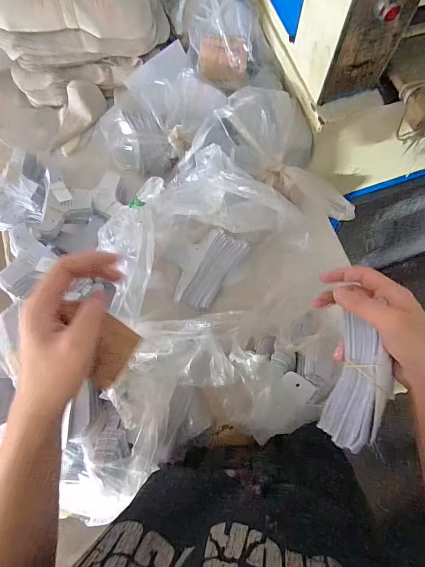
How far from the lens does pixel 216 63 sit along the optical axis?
2.176 feet

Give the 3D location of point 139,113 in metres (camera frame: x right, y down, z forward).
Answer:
(-0.136, -0.316, 0.635)

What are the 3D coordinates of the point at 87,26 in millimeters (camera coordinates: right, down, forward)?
(-234, -481, 639)

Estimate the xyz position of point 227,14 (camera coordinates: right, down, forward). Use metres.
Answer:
(0.029, -0.499, 0.634)

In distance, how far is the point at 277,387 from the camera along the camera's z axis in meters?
0.490

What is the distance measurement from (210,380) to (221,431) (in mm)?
167

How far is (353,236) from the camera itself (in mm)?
1126

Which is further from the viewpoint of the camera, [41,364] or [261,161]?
[261,161]

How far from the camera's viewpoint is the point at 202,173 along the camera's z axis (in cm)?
53.1

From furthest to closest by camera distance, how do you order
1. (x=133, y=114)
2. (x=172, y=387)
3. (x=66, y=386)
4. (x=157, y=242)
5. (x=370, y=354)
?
(x=133, y=114), (x=157, y=242), (x=172, y=387), (x=370, y=354), (x=66, y=386)

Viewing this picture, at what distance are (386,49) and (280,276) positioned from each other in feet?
1.246

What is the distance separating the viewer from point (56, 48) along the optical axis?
674 mm

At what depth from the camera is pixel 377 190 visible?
3.129ft

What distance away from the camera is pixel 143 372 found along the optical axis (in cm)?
45.3

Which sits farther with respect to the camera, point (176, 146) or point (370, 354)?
point (176, 146)

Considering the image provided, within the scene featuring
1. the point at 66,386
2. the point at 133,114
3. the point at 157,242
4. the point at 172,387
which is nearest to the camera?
the point at 66,386

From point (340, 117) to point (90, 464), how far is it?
0.668 m

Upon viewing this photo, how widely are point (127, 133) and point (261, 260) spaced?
0.341 metres

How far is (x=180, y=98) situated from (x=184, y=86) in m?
0.029

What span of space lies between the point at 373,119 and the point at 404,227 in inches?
25.39

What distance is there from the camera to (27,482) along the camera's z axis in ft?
0.920

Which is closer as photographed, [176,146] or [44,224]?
[44,224]

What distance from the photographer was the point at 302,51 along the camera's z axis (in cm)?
56.9
